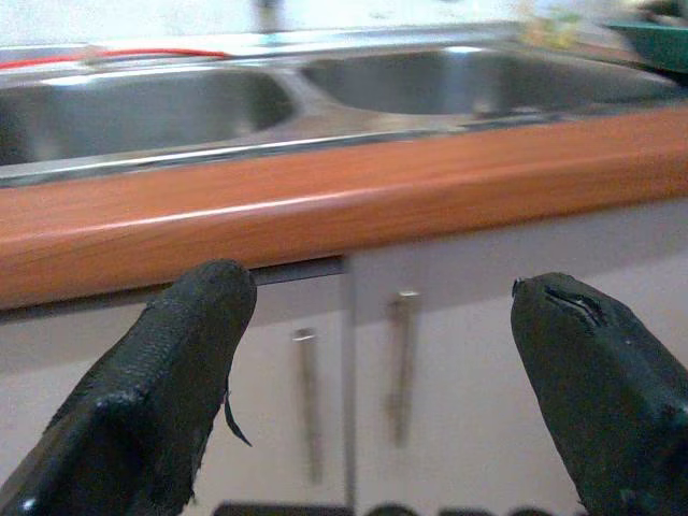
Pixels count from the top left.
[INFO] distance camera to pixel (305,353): 28.3 cm
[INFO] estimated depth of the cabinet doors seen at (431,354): 32.5 cm
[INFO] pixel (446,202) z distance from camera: 23.8 cm
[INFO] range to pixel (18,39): 62.0 cm
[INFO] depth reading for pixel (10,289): 19.4 cm
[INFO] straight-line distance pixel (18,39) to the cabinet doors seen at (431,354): 72.4 cm
